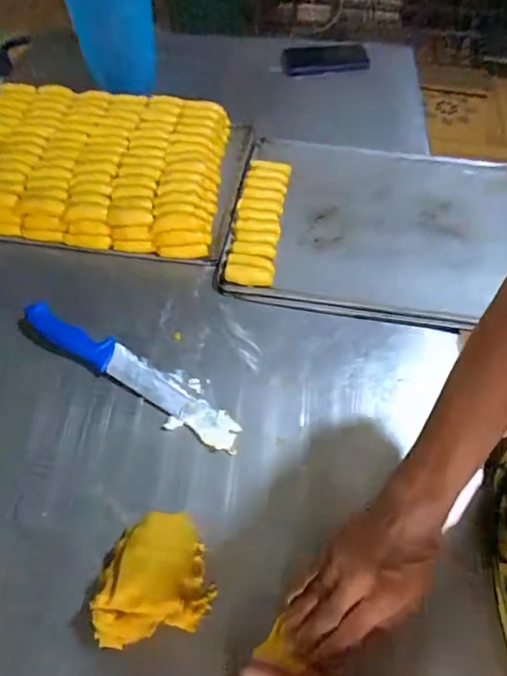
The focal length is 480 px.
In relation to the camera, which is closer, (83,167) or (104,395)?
(104,395)

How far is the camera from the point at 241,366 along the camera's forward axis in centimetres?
59.8

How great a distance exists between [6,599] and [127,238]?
18.03 inches

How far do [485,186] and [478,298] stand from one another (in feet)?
0.78

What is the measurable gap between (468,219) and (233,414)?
1.541 ft

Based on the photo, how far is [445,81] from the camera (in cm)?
205.6

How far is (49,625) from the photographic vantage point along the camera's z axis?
0.51m

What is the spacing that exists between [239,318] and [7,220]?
36.7 centimetres

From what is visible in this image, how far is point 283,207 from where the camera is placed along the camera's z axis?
722 mm

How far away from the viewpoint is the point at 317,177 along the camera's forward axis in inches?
29.80

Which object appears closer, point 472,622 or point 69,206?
point 472,622

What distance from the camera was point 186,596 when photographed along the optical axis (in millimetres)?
442

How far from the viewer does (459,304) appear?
2.075ft

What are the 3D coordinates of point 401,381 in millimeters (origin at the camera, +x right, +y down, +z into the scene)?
(181, 53, 588)

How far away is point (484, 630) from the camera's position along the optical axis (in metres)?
0.45

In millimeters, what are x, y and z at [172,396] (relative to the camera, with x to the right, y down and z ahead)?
(-95, 69, 567)

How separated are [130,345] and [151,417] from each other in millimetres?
101

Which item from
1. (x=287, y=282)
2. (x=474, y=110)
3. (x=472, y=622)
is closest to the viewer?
(x=472, y=622)

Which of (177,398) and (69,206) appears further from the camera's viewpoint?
(69,206)

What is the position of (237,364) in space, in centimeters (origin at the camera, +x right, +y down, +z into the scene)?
(-2.0, 3.3, 59.8)

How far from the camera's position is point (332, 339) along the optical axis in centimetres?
61.8

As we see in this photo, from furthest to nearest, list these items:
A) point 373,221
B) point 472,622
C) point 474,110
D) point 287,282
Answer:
1. point 474,110
2. point 373,221
3. point 287,282
4. point 472,622

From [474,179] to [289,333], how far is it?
0.42m
